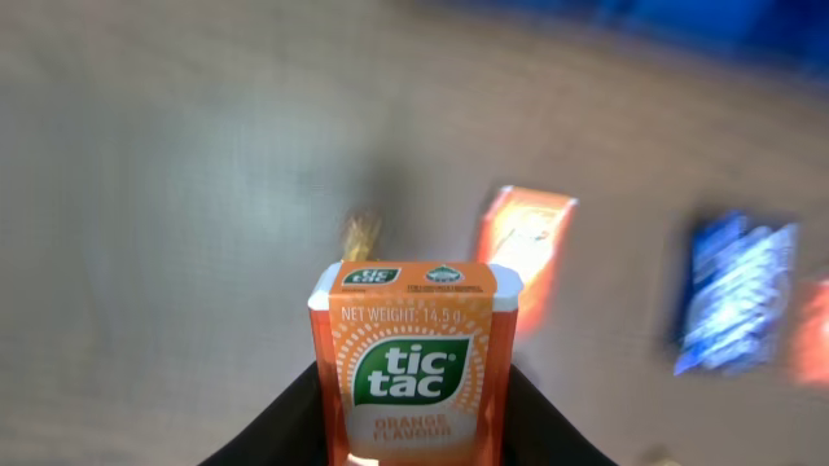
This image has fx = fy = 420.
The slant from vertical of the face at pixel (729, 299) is 88°.
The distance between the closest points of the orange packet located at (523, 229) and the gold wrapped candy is 4.6 centimeters.
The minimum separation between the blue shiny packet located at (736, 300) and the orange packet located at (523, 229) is 6.5 centimeters.
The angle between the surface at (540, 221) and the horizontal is 0°.
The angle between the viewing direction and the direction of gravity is 9°.
